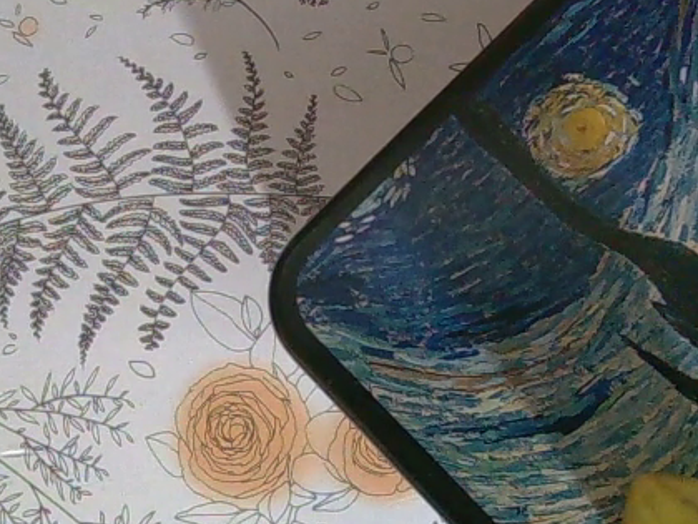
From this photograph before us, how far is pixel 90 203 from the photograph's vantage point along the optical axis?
0.207 m

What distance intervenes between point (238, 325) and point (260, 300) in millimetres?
10

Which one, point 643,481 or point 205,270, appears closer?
point 643,481

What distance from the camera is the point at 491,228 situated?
111 millimetres

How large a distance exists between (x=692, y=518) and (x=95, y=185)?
0.187 meters

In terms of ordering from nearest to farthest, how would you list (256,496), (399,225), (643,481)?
(643,481), (399,225), (256,496)

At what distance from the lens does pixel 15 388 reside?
0.197 m

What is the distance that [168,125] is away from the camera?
209 mm

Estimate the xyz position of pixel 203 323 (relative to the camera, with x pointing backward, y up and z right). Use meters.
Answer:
(-0.196, -0.019, -0.045)

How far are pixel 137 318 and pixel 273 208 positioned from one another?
0.180ft

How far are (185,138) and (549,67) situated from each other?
0.128 meters

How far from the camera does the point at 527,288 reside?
11.0 cm

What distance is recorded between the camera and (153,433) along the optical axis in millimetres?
191

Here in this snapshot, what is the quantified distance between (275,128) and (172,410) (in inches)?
3.68

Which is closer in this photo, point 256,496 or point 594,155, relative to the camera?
point 594,155

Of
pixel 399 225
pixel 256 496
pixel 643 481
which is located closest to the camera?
pixel 643 481

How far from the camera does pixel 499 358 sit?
0.353ft

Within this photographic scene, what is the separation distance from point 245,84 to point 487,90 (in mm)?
114

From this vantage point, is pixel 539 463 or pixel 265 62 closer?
pixel 539 463

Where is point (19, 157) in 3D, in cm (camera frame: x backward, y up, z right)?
(-21.2, 3.6, -11.3)

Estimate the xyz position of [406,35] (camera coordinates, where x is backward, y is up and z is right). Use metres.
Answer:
(-0.208, 0.071, 0.018)

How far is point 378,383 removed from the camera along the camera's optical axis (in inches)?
4.21

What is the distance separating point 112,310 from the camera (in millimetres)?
199
